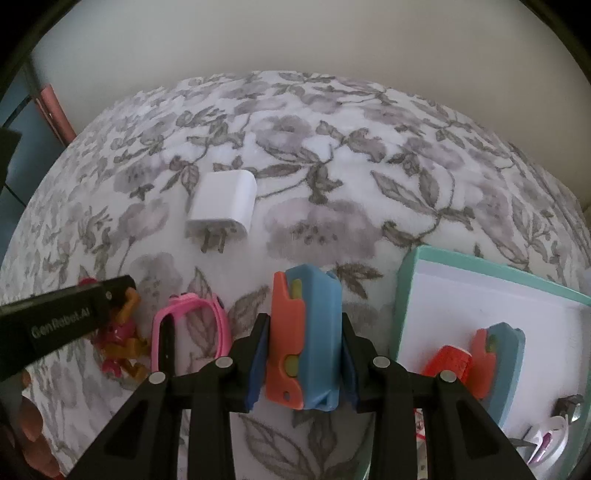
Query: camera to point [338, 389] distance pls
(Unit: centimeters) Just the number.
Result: 8.8
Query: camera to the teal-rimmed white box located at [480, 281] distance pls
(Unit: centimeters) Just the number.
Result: 11.7
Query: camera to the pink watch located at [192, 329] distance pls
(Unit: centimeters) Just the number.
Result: 12.7
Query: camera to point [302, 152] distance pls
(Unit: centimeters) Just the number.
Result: 18.2
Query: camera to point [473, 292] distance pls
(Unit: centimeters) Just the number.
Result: 12.1
